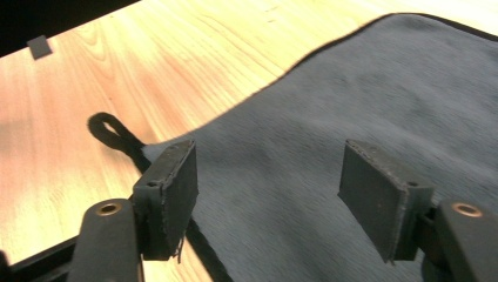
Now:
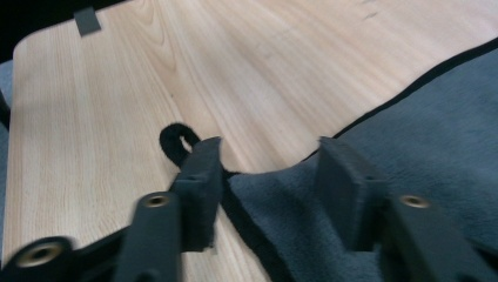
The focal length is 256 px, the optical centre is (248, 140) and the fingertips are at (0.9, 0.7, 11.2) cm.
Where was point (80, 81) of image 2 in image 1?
[34, 96]
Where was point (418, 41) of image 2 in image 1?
[302, 38]
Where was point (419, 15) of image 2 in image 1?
[306, 18]
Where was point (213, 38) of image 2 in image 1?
[145, 51]
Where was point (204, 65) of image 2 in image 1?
[137, 72]
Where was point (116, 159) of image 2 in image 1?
[65, 150]
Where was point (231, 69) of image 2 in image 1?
[158, 73]
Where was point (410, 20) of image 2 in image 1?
[299, 23]
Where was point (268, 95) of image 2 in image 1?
[184, 89]
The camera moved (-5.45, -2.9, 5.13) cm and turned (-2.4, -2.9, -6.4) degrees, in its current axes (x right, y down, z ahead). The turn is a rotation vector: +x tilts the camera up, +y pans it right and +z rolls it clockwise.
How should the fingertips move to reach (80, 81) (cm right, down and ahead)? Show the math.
Match in image 1: (34, 96)
Lens distortion: small
Without the rotation = (34, 96) rotated by (2.4, 2.9, 6.4) degrees = (60, 65)
Disparity in x = 60 - 80 = -20 px
Pixels from centre = 60 - 248 = -188 px
Depth = (focal length × move right - pixels from centre × move ahead) / disparity = (256 × (-5.45) - (-188) × 5.13) / (-20) = (-1395.2 - (-964.44)) / (-20) = -430.76 / (-20) = 21.5 cm
Right of the camera = (x - centre x) × depth / focal length = (80 - 248) × 21.5 / 256 = -14.1 cm
Down from the camera = (y - centre y) × depth / focal length = (81 - 140) × 21.5 / 256 = -5.0 cm
Offset = (right, down, depth) - fingertips = (-14.1, -5.0, 21.5) - (0.9, 0.7, 11.2) = (-15.0, -5.7, 10.3) cm
Between the fingers? no
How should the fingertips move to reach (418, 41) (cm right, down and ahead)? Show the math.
Match in image 1: (302, 38)
Lens distortion: small
Without the rotation = (302, 38) rotated by (2.4, 2.9, 6.4) degrees = (329, 32)
Disparity in x = 329 - 418 = -89 px
Pixels from centre = 329 - 248 = 81 px
Depth = (focal length × move right - pixels from centre × move ahead) / disparity = (256 × (-5.45) - 81 × 5.13) / (-89) = (-1395.2 - 415.53) / (-89) = -1810.73 / (-89) = 20.3 cm
Right of the camera ≈ 13.6 cm
Down from the camera ≈ -8.0 cm
Offset = (right, down, depth) - fingertips = (13.6, -8.0, 20.3) - (0.9, 0.7, 11.2) = (12.7, -8.7, 9.1) cm
Between the fingers? no
